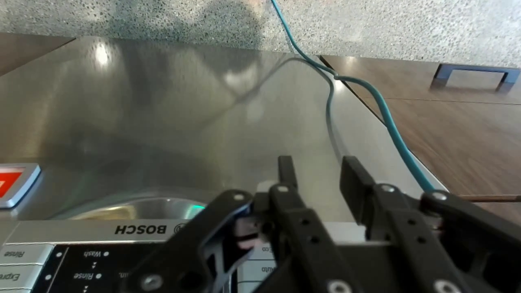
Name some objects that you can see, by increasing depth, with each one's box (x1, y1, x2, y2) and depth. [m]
brown wooden cabinet: [322, 56, 521, 225]; 0.484 m
brown wooden cabinet: [0, 33, 74, 76]; 0.590 m

